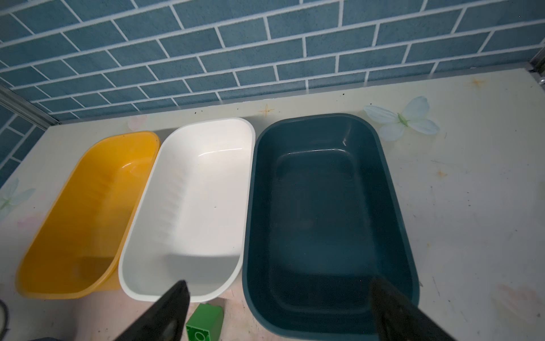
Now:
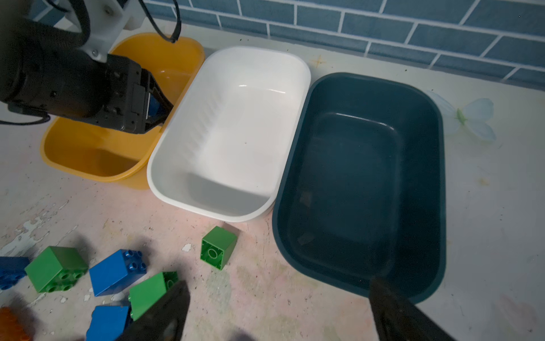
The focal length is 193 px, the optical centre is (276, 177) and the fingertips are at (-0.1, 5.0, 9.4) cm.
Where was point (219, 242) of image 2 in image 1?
[203, 322]
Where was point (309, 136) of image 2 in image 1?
[271, 182]
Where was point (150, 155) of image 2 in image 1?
[120, 253]
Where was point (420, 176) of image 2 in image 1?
[377, 189]
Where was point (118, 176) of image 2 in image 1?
[96, 283]
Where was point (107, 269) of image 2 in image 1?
out of view
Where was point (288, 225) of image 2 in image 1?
[269, 278]
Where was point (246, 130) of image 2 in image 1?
[213, 194]
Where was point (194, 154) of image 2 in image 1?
[169, 234]
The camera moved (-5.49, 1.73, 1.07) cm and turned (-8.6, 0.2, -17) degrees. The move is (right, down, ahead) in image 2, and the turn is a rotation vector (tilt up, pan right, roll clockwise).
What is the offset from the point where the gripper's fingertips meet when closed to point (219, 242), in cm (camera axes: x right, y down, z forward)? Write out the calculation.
Same point in image 1: (203, 322)
Lens distortion: small
With the camera's turn undone = (203, 322) rotated by (8.6, -0.2, 17) degrees = (176, 257)
Disparity in x = 176 - 219 = -43 px
Pixels from centre = 176 - 276 = -100 px
Depth = (focal length * move right - pixels from centre * move ahead) / disparity = (193 * (-5.49) - (-100) * 1.07) / (-43) = (-1059.57 - (-107)) / (-43) = -952.57 / (-43) = 22.2 cm
Right of the camera: about -6.7 cm
Down from the camera: about 7.0 cm
Offset = (right, down, depth) - fingertips = (-6.7, 7.0, 22.2) - (-0.1, 5.0, 9.4) = (-6.6, 2.0, 12.8) cm
If I closed now, would that point be between the fingertips? no
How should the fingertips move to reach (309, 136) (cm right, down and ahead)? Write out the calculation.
Same point in image 1: (271, 182)
Lens distortion: small
With the camera's turn undone = (271, 182) rotated by (8.6, -0.2, 17) degrees = (273, 152)
Disparity in x = 273 - 309 = -36 px
Pixels from centre = 273 - 276 = -3 px
Depth = (focal length * move right - pixels from centre * move ahead) / disparity = (193 * (-5.49) - (-3) * 1.07) / (-36) = (-1059.57 - (-3.21)) / (-36) = -1056.36 / (-36) = 29.3 cm
Right of the camera: about 5.0 cm
Down from the camera: about -5.8 cm
Offset = (right, down, depth) - fingertips = (5.0, -5.8, 29.3) - (-0.1, 5.0, 9.4) = (5.1, -10.8, 19.9) cm
If I closed now, would that point be between the fingertips? no
